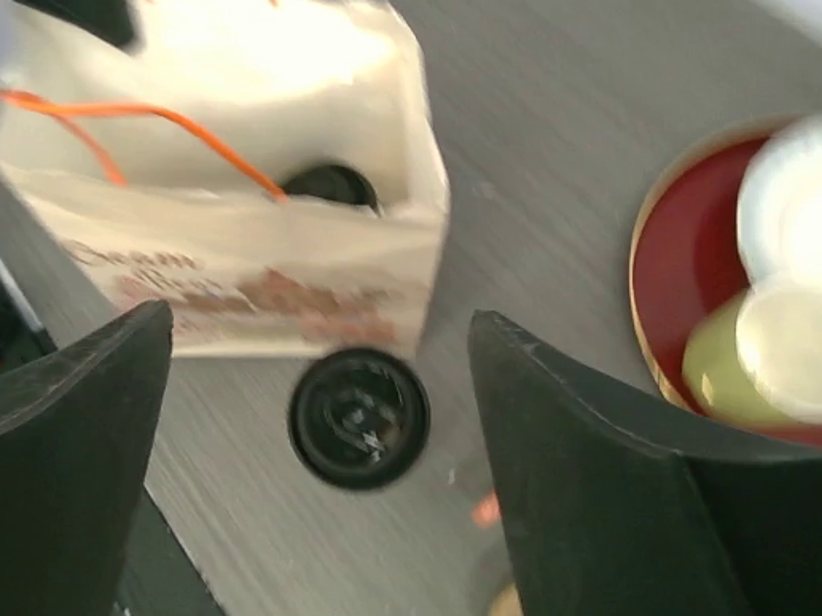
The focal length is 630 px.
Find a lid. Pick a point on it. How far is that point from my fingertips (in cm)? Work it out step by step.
Where the fingertips would meet: at (317, 326), depth ≈ 14.9 cm
Lid: at (360, 406), depth ≈ 37.7 cm
Forward = object depth − fingertip depth = 37.7 − 14.9 = 22.8 cm
Right of the fingertips ≈ 2.2 cm
Down from the fingertips ≈ 7.6 cm
Straight-line distance = √(forward² + right² + down²) = √(22.8² + 2.2² + 7.6²) = 24.1 cm
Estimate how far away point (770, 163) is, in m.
0.478
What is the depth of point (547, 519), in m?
0.098
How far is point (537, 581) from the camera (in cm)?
10.2
